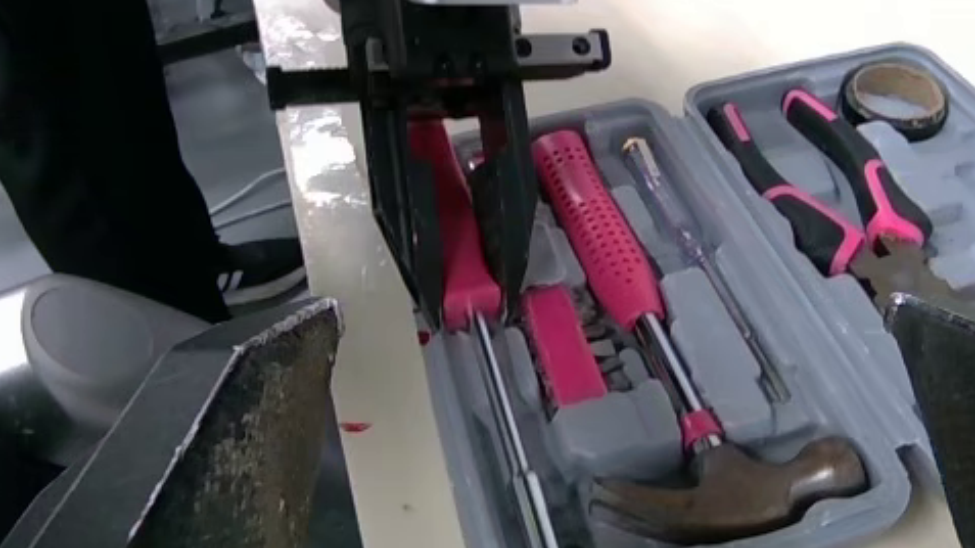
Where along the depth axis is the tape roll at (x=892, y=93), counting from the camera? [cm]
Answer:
33.9 cm
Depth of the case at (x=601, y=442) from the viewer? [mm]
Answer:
231 mm
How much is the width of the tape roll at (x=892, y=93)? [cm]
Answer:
4.2 cm
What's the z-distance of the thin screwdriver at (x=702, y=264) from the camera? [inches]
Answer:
11.1 in
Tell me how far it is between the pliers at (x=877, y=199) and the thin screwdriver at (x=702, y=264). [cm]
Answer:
6.9 cm
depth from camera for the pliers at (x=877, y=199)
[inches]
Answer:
11.3 in
